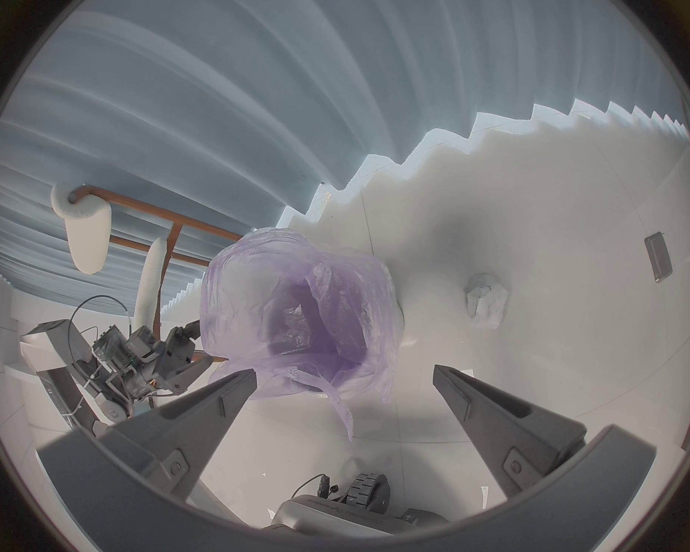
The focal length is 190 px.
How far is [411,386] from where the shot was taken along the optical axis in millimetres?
398

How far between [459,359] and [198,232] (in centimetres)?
93.4

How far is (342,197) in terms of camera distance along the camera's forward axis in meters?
0.64

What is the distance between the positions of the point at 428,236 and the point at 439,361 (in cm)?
30.2

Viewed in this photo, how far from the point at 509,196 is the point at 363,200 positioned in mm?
415

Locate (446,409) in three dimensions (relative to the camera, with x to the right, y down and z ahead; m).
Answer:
(0.229, 0.298, 0.343)

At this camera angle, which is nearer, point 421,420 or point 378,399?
point 421,420

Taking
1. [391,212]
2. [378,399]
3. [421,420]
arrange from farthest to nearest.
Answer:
[391,212]
[378,399]
[421,420]

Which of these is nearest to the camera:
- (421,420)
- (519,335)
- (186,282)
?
(519,335)

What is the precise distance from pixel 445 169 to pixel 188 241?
99.3cm

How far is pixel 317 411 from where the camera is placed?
0.50 meters

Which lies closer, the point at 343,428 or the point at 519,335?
the point at 519,335

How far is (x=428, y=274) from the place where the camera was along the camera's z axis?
0.44 meters

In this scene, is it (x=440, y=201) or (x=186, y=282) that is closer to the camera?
(x=440, y=201)

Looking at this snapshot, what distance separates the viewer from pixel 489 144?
1.300ft

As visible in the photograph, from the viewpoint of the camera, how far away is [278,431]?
22.07 inches

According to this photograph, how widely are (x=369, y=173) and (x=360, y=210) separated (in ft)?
0.48

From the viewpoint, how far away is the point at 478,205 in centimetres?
40.0

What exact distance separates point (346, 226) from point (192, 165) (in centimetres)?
52.6

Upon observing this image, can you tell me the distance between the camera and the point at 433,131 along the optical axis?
1.637 ft

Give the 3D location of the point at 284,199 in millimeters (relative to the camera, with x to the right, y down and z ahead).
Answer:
(-202, -255, 598)

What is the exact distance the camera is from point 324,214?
2.179 feet

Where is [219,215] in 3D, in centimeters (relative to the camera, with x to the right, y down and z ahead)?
(-51.2, -24.7, 67.9)
